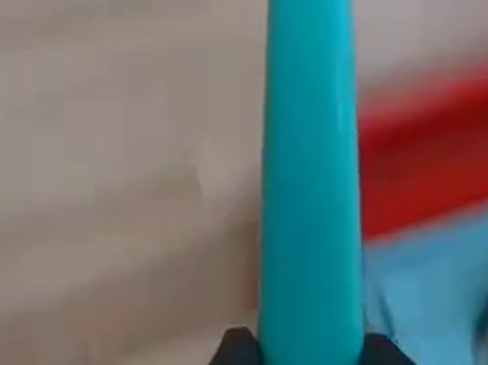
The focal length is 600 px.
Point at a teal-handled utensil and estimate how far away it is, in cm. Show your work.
Location: (310, 149)
Opposite edges: (261, 245), (360, 245)
Span in pixels = 360 − 261 = 99 px
Actual span ≈ 1.6 cm
Distance from the camera = focal length × actual span ÷ span in pixels = 600 × 1.6 ÷ 99 = 9.7 cm
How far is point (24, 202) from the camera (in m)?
0.20
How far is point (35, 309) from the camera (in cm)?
21.7
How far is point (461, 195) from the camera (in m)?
0.24
